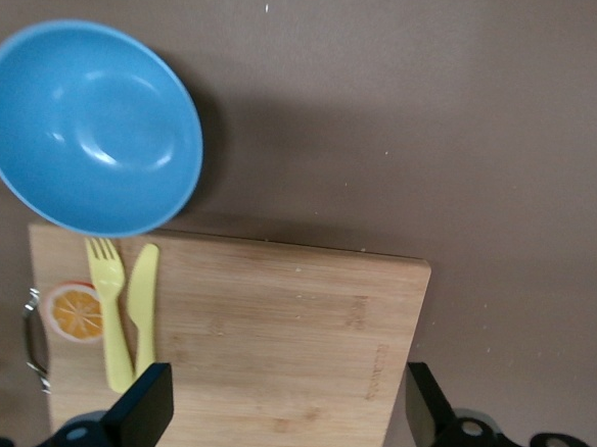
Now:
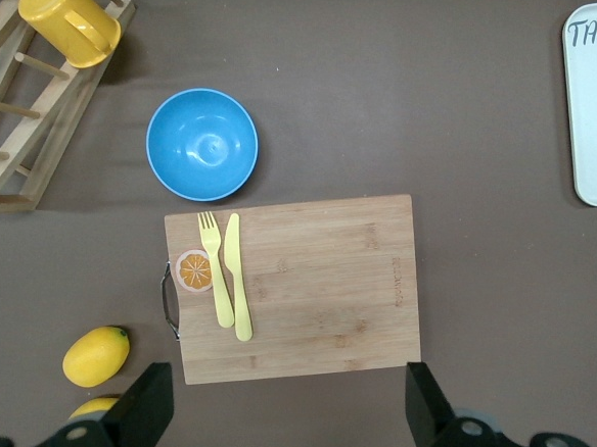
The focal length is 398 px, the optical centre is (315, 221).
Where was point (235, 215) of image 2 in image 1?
[152, 247]
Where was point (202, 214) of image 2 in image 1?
[94, 240]
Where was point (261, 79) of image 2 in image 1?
[233, 18]
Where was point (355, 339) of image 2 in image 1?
[300, 426]
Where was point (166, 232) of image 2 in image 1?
[31, 248]
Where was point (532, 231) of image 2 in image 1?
[572, 336]
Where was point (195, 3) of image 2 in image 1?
out of view
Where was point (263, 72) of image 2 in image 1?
[238, 6]
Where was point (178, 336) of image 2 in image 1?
[47, 387]
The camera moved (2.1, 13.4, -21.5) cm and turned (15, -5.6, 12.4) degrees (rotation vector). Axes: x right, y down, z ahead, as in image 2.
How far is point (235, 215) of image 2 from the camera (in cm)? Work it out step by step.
Same point in image 1: (152, 247)
Lens distortion: small
Corrected for the turn = (152, 247) rotated by (-15, 5.6, -12.4) degrees = (208, 385)
Disparity in y = 385 - 215 = 170 px
Pixels from centre = 385 - 221 = 164 px
Depth = (focal length · move down - pixels from centre · move ahead) / disparity = (398 · 13.4 - 164 · (-21.5)) / 170 = (5333.2 - (-3526)) / 170 = 8859.2 / 170 = 52.1 cm
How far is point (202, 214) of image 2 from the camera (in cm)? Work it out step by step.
Same point in image 1: (94, 240)
Lens distortion: small
Corrected for the turn = (94, 240) rotated by (-15, 5.6, -12.4) degrees = (151, 389)
Disparity in y = 389 - 214 = 175 px
Pixels from centre = 389 - 221 = 168 px
Depth = (focal length · move down - pixels from centre · move ahead) / disparity = (398 · 13.4 - 168 · (-21.5)) / 175 = (5333.2 - (-3612)) / 175 = 8945.2 / 175 = 51.1 cm
